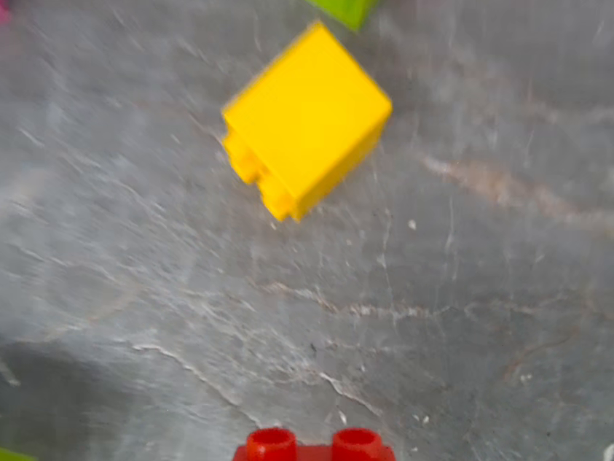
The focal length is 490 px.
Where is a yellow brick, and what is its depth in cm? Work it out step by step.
Pixel: (307, 119)
Endpoints: (244, 180), (361, 69)
Apparent size = sqrt((361 - 244)^2 + (180 - 69)^2) = 161 px
Actual size: about 4.7 cm
Depth = focal length * actual size / apparent size = 490 * 4.7 / 161 = 14.3 cm
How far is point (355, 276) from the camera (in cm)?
16.9
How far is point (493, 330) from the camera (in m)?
0.168
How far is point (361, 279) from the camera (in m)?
0.169
